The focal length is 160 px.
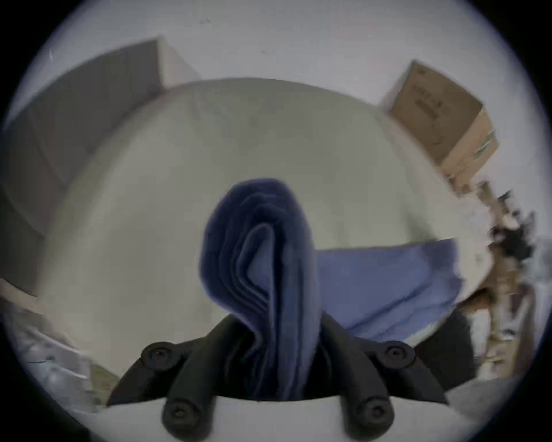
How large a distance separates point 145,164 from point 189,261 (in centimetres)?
21.4

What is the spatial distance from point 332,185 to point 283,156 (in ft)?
0.412

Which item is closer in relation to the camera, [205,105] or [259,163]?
[259,163]

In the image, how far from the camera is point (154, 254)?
0.167m

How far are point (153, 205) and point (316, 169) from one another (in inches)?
13.02

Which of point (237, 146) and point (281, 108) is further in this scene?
point (281, 108)

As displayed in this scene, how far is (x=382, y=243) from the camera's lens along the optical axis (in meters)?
0.298

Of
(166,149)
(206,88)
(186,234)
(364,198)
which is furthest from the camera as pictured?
(206,88)

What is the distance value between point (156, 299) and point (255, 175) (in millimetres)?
247

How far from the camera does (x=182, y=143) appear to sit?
283 mm

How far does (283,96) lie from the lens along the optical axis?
25.05 inches

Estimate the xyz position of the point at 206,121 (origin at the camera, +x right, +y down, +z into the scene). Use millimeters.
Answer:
(-181, -261, 349)

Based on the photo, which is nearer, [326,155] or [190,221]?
[190,221]

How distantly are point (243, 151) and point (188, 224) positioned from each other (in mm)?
194

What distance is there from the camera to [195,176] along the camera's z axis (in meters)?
0.247

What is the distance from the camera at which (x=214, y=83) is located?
582 mm

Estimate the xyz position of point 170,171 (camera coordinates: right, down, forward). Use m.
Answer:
(-0.183, -0.087, 0.237)

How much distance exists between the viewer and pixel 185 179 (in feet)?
0.781

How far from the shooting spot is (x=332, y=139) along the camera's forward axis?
48.6 cm

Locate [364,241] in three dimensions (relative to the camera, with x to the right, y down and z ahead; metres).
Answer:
(0.169, 0.037, 0.285)

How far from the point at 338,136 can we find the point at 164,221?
59.6 centimetres

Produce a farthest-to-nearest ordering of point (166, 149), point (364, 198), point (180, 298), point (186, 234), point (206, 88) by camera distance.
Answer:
point (206, 88), point (364, 198), point (166, 149), point (186, 234), point (180, 298)

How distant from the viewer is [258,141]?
0.350m
